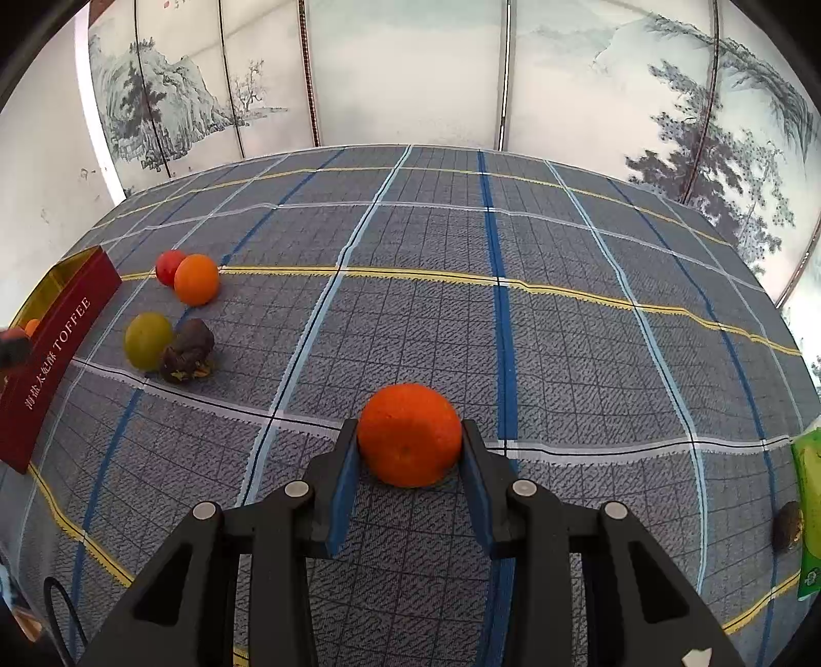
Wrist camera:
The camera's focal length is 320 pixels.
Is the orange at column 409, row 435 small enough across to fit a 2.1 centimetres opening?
nope
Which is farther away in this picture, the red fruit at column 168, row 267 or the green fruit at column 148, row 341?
The red fruit is the farther one.
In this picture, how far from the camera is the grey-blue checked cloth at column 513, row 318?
The depth is 17.0 centimetres.
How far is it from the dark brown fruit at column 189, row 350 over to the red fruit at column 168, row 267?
Looks like 12.0 centimetres.
